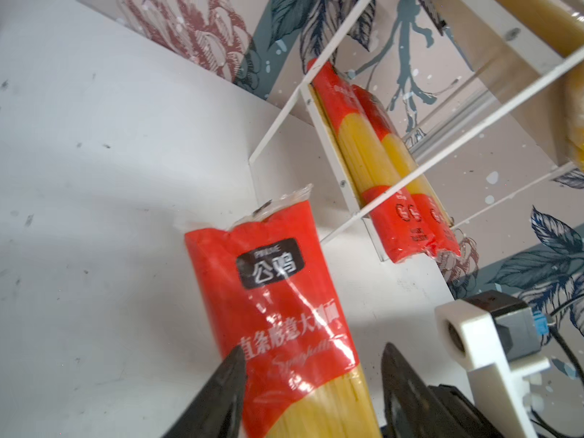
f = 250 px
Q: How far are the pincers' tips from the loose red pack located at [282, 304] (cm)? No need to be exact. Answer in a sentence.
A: The gap from the gripper tips to the loose red pack located at [282, 304] is around 6 centimeters.
